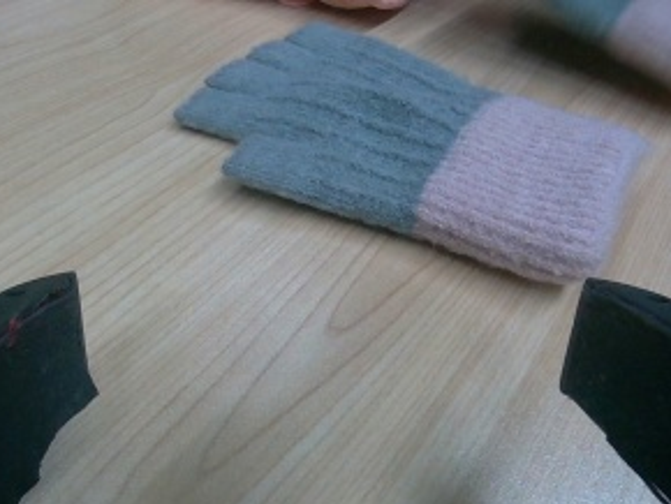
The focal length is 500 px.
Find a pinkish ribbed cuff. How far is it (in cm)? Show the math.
Position in the image: (524, 190)
Edges: (444, 158), (619, 218)
Span in pixels = sqrt((619 - 444)**2 + (218 - 158)**2) = 185 px
True span ~ 5.3 cm
Distance = focal length * true span / span in pixels = 500 * 5.3 / 185 = 14.3 cm
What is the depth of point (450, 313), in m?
0.144
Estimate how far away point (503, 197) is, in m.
0.150
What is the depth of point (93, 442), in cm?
11.9
